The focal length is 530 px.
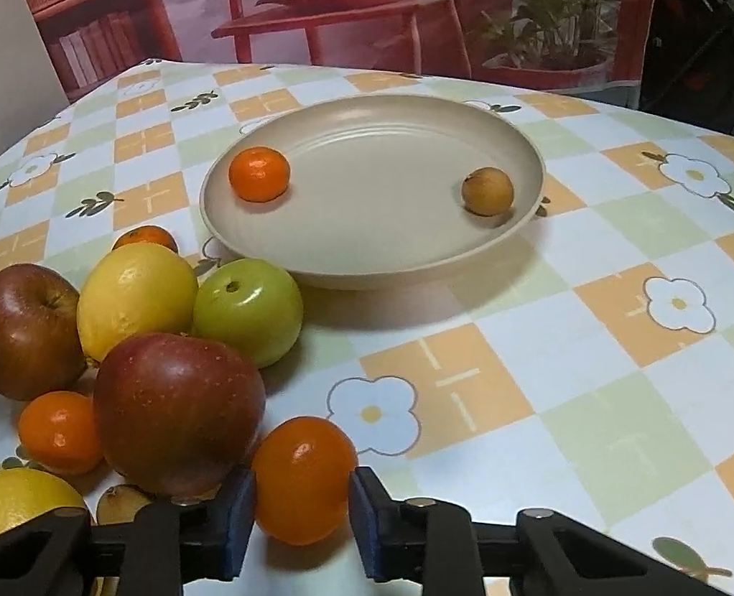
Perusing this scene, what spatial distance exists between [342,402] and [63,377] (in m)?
0.128

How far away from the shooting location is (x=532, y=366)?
0.221 metres

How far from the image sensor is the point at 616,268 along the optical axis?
0.260m

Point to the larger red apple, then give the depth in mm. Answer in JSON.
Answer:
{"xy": [177, 413], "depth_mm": 158}

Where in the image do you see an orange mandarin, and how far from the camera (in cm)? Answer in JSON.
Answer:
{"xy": [303, 479], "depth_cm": 13.6}

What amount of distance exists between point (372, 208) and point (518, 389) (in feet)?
0.464

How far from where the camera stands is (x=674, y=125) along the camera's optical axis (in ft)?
1.247

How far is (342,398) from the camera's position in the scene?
0.219m

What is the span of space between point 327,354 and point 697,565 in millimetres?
179

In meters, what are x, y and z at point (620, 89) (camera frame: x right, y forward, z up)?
(0.631, 1.140, 0.516)

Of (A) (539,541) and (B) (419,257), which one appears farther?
(B) (419,257)

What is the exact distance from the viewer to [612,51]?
105.7 centimetres

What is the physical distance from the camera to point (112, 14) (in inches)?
28.29

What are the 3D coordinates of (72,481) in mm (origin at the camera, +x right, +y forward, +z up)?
(-126, 195, -78)

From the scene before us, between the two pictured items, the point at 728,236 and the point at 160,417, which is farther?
the point at 728,236

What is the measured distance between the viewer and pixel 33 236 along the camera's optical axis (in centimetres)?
34.6

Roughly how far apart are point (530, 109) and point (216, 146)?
0.250 metres

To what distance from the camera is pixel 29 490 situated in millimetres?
143

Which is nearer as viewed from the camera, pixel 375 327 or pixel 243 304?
pixel 243 304
